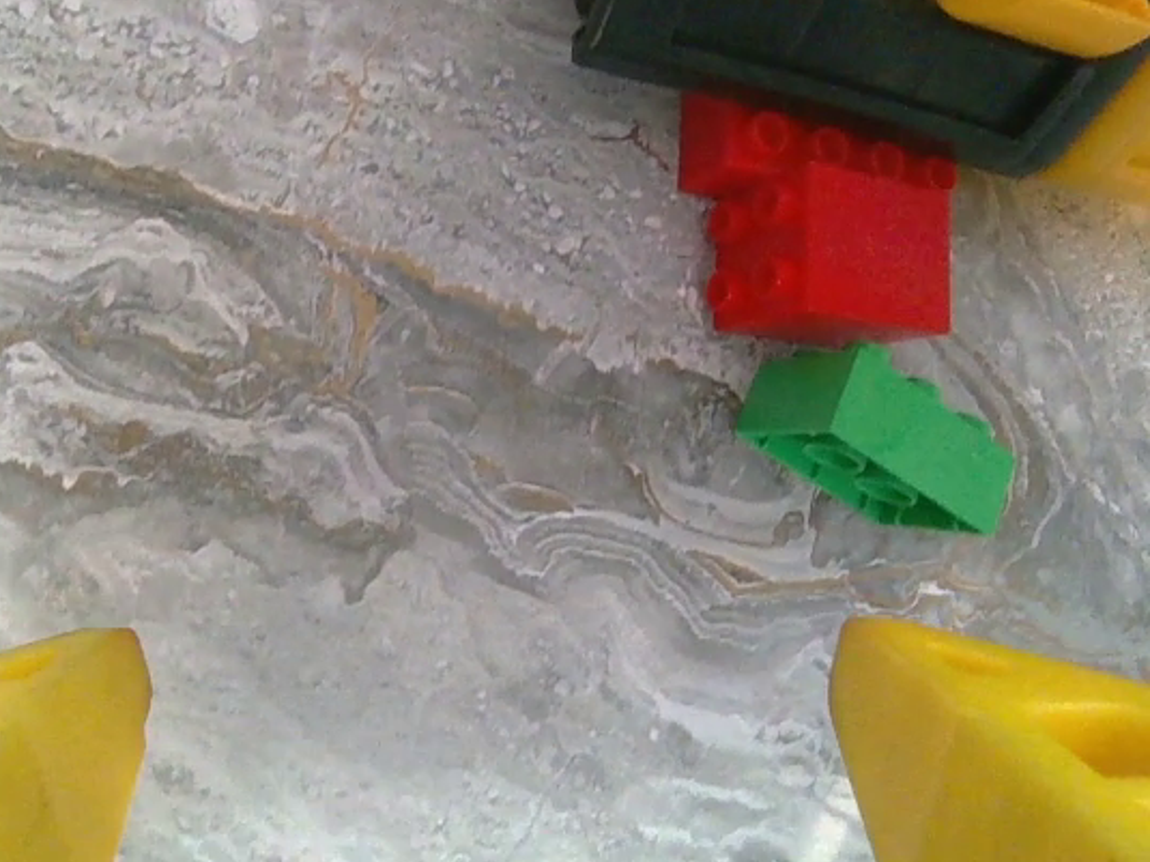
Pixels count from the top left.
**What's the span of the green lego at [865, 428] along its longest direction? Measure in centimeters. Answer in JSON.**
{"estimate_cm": 5.7}

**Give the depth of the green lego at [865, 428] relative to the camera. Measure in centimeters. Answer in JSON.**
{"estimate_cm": 16.9}

